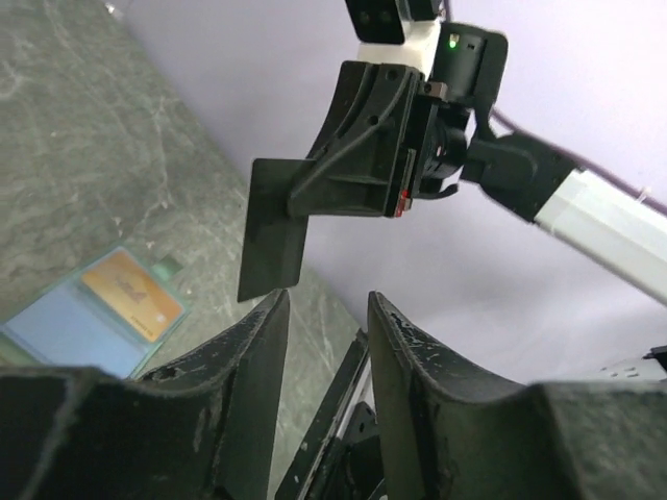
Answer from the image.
I'm checking: point [224, 208] further than 200 millimeters from the camera?
yes
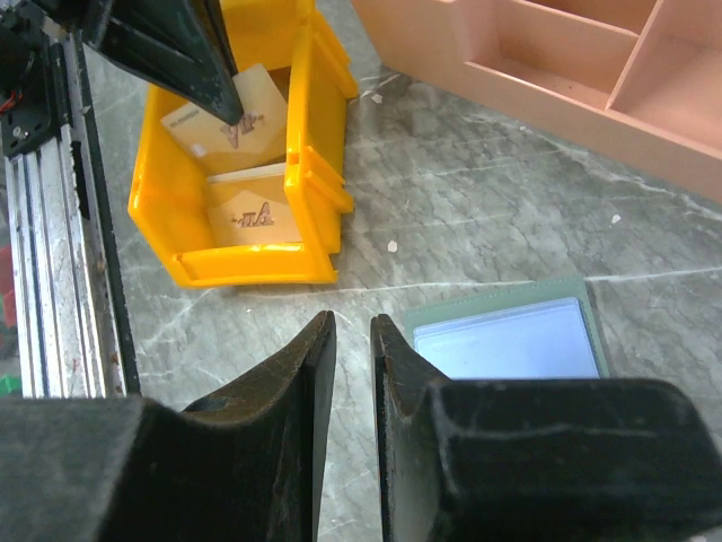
I'm checking: point [494, 88] further than 400 millimeters from the camera?
no
